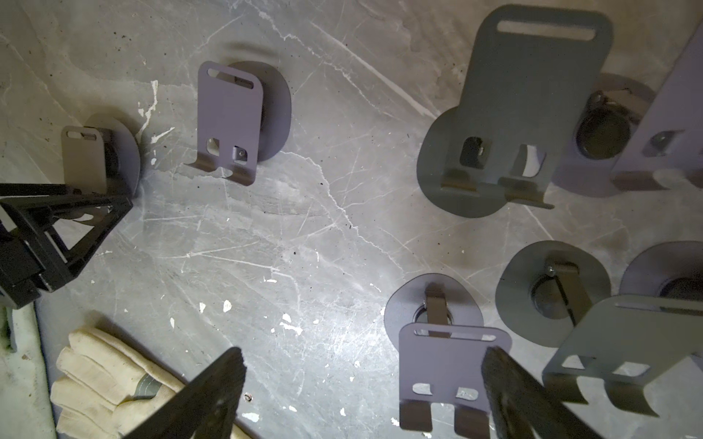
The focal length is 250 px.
What forward distance along the approach axis separates the fingertips from the base plate at pixel <545, 331>, in m? Tell me briefly.
Answer:
Still 0.089 metres.
The base plate at pixel <545, 331>, relative to the gripper: left side or right side? Tell me briefly.
Answer:
Hmm, right.
